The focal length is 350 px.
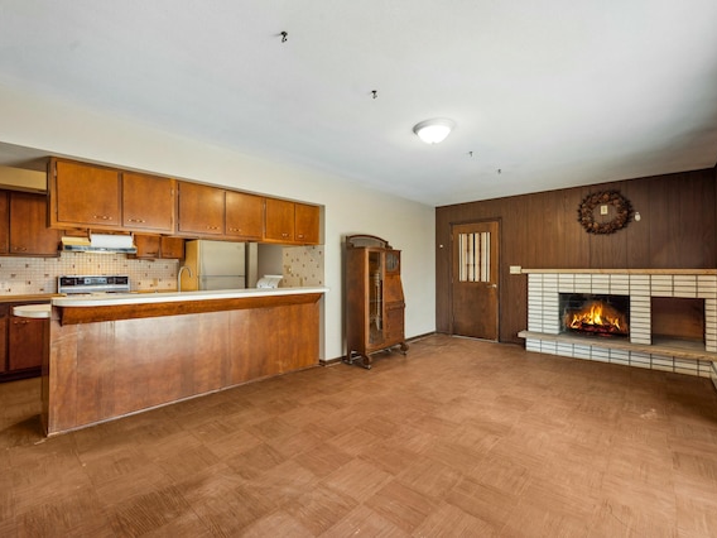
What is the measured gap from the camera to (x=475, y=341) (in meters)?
5.95

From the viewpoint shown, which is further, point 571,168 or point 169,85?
point 571,168

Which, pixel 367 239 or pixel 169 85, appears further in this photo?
pixel 367 239

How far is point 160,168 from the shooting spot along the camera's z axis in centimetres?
314

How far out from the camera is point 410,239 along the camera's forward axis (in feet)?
19.9

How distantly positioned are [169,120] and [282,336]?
2.48m

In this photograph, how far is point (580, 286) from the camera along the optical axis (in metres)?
4.94

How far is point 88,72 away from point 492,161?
3.74 meters

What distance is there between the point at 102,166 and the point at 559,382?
4967mm

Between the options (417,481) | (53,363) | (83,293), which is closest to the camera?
(417,481)

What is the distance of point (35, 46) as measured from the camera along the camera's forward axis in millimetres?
1977

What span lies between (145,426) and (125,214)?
1.80 metres

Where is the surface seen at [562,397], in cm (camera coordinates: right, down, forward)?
(200, 126, 339)

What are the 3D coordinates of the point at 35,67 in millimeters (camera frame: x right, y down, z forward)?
(-2024, -1264, 2184)

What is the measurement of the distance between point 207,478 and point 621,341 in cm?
510

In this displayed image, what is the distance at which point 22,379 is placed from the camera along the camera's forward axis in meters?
3.99

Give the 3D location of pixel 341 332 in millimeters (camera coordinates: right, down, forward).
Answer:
(-233, 875, 4763)

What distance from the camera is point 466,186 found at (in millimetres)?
5169

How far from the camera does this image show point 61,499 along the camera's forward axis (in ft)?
6.23

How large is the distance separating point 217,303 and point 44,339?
132cm

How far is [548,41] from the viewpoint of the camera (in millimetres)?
1909

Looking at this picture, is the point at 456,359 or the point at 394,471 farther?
the point at 456,359

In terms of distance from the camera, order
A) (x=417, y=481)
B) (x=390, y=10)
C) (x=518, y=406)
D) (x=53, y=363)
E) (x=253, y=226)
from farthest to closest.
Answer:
(x=253, y=226) → (x=518, y=406) → (x=53, y=363) → (x=417, y=481) → (x=390, y=10)
